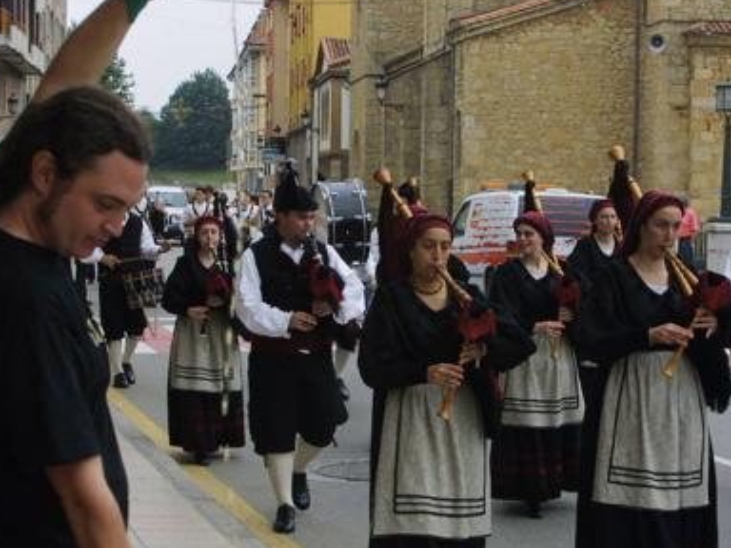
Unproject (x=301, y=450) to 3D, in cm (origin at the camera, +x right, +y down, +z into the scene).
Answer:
(-38, 104, 956)

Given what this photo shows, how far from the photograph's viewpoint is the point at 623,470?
22.0 feet

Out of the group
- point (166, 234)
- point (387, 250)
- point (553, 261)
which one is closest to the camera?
point (387, 250)

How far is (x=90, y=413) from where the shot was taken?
9.37ft

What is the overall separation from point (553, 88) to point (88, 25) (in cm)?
3653

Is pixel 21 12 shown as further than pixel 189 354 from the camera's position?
Yes

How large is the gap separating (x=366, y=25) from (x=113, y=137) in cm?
5158

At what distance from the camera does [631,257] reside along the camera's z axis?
23.1 ft

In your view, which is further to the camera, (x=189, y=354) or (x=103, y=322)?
(x=103, y=322)

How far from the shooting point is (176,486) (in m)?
9.67

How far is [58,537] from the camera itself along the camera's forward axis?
9.41ft

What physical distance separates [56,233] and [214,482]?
26.1 feet

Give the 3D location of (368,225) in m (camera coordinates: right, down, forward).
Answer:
(0.06, -0.98, 32.47)

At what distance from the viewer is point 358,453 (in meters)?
12.1

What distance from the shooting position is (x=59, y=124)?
288 cm

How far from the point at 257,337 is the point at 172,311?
2.75 m

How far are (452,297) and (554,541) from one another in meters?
2.68

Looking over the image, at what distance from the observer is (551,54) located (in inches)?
1547

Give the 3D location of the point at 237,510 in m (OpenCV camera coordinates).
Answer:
(-0.77, 1.42, 9.66)

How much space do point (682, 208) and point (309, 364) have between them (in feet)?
9.51

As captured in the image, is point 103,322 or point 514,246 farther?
point 103,322

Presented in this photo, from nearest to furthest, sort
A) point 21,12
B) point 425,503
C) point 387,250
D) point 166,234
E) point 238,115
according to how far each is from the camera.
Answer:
1. point 425,503
2. point 387,250
3. point 166,234
4. point 21,12
5. point 238,115

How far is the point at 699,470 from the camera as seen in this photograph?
6705 millimetres
